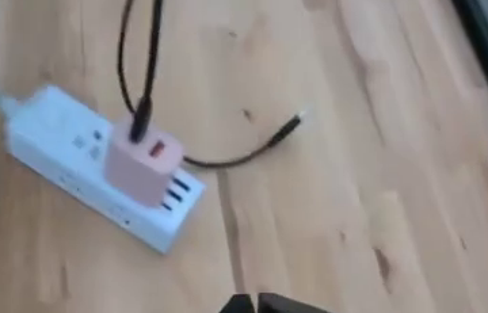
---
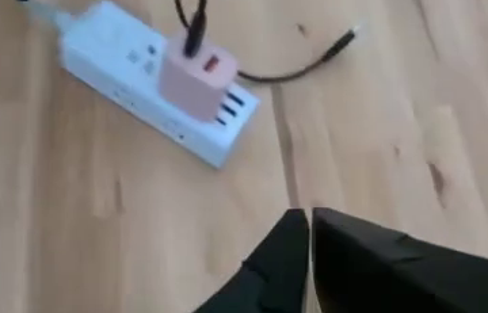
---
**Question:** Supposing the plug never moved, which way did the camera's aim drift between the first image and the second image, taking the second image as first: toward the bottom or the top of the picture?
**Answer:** The top

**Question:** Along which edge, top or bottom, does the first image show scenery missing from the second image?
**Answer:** Top

